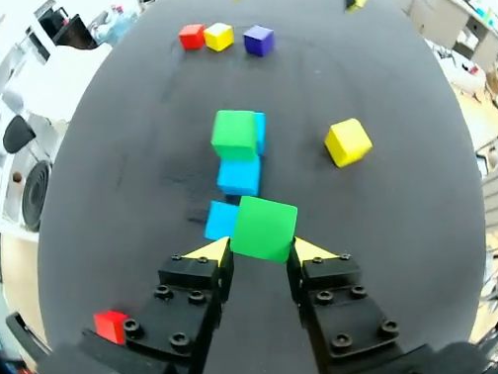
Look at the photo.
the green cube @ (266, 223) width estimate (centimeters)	3
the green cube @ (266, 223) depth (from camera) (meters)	0.11
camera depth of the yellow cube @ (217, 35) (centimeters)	25
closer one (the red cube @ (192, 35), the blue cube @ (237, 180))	blue cube
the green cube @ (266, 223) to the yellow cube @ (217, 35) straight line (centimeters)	26
